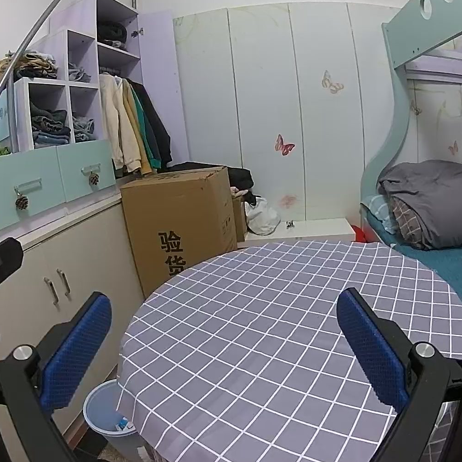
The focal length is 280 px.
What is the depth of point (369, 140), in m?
1.582
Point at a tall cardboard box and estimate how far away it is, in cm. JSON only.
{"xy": [180, 222], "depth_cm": 121.2}
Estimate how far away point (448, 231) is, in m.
0.961
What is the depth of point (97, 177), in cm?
120.7
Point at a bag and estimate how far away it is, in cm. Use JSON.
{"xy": [262, 218], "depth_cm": 163.5}
